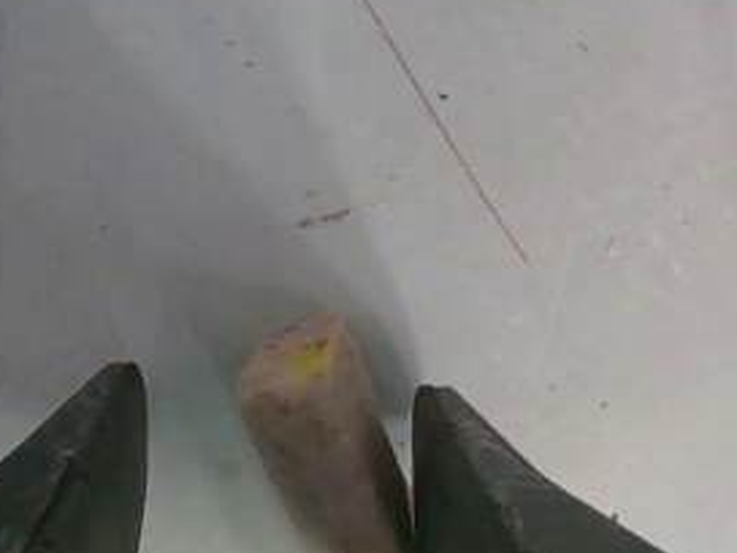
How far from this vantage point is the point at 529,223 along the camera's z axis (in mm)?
153

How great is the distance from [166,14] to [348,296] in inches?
1.67

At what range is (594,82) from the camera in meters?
0.150

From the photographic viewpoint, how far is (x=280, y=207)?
0.487 ft

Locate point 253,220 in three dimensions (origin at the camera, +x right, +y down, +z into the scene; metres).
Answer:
(-0.015, -0.007, 0.148)

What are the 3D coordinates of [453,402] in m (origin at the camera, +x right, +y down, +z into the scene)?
(0.010, 0.015, 0.136)

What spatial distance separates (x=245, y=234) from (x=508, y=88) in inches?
1.50

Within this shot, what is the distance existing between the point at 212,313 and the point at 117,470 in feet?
0.103

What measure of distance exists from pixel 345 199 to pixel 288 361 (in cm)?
2.3

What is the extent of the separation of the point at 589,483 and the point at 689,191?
0.042 m

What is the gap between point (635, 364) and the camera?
0.160m

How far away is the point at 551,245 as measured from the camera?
0.154 m

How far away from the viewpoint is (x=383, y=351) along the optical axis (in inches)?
6.09

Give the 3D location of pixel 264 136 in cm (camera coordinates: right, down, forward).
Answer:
(-1.3, -1.8, 14.6)

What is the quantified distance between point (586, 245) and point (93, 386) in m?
0.066

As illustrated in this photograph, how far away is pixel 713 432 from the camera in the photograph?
0.164 m

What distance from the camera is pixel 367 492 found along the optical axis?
0.468 ft

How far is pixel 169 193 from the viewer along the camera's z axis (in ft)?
0.479
